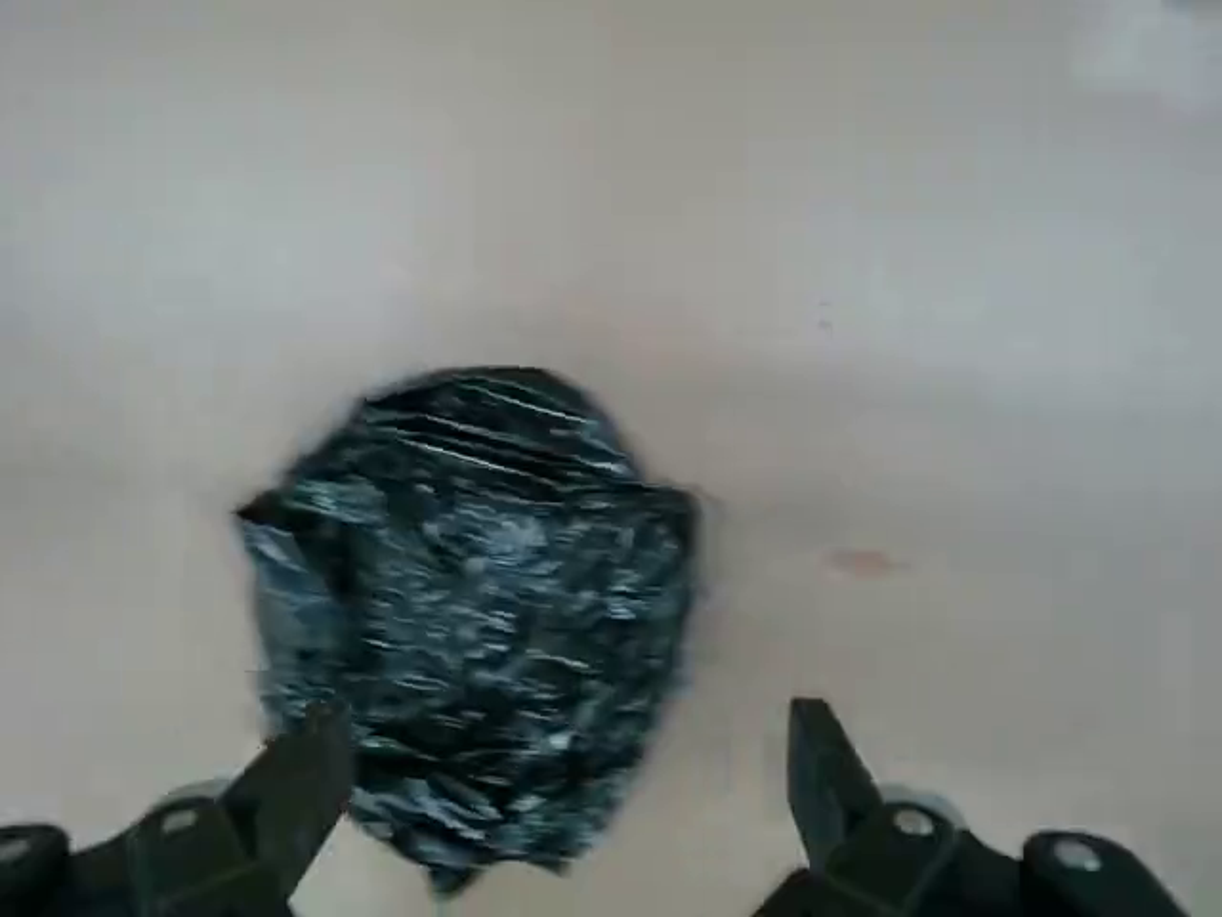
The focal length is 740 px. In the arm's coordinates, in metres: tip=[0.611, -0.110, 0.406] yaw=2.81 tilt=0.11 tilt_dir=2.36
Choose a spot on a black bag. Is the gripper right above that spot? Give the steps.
Black bag: pixel (480, 593)
Going straight down, the gripper lands at: (558, 449)
Error right in the image ≈ -0.061 m
Error up in the image ≈ -0.114 m
Image right, in the arm's axes = (cos(yaw), sin(yaw)) = (cos(2.81), sin(2.81)) = (-0.946, 0.326)
Image up, in the arm's axes = (-sin(yaw), cos(yaw)) = (-0.326, -0.946)
Move = error right × image right + error up × image up = -0.061 × (-0.946, 0.326) + (-0.114) × (-0.326, -0.946) = (0.095, 0.088) m
Target = tip + move = (0.611, -0.110) + (0.095, 0.088) = (0.706, -0.022) m
Length of the move = √(0.095² + 0.088²) = 0.129 m
Lined up (within 0.02 m)? 0.129 ≥ 0.02, so no
